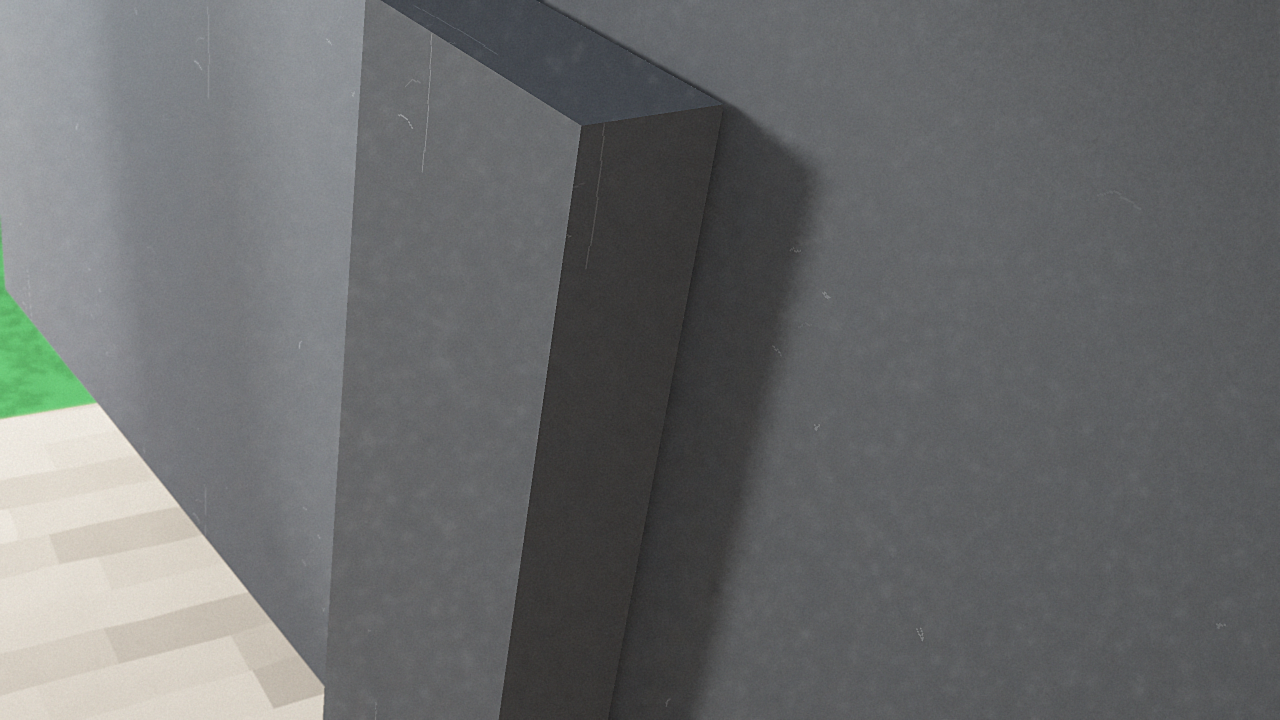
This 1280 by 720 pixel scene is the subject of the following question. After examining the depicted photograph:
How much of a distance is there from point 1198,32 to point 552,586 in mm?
130

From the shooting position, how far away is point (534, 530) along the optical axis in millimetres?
226

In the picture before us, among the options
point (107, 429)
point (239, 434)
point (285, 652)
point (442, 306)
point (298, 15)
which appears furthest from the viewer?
point (107, 429)

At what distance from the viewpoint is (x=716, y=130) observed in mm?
209

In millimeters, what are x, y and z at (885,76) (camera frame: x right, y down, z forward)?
(31, -35, 186)

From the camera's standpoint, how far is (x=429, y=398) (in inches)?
9.40

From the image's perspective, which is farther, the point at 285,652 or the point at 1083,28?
the point at 285,652

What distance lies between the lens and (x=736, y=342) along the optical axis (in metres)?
0.218

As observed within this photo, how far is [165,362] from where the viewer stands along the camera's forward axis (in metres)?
0.401

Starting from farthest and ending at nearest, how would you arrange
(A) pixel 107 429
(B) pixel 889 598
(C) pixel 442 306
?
1. (A) pixel 107 429
2. (C) pixel 442 306
3. (B) pixel 889 598

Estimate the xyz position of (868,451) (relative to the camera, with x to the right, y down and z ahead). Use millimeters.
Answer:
(31, 12, 202)

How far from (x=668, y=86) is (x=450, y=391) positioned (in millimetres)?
60

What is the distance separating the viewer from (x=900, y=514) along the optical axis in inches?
7.88

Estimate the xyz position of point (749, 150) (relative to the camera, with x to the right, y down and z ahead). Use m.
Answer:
(0.015, -0.029, 0.208)

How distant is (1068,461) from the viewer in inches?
6.96

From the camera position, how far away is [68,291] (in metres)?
0.452

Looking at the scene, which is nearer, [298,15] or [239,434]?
[298,15]

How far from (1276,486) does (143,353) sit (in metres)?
0.328

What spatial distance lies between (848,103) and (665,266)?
0.128 ft

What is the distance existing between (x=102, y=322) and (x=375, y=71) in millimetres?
237

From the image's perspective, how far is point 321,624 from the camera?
14.09 inches

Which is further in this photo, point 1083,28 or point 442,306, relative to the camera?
point 442,306

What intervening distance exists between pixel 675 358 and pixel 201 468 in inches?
8.31
